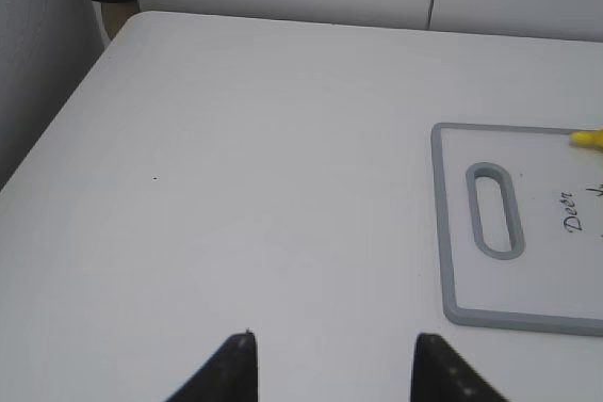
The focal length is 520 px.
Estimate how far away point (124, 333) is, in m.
0.383
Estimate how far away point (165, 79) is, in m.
0.587
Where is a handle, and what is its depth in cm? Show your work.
Position in the image: (484, 170)
Edges: (471, 215), (516, 206)
Apparent span = sqrt((516 - 471)^2 + (215 - 206)^2) = 46 px
Real span: about 4.1 cm
Distance = focal length * real span / apparent span = 520 * 4.1 / 46 = 46.3 cm
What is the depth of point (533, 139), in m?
0.514
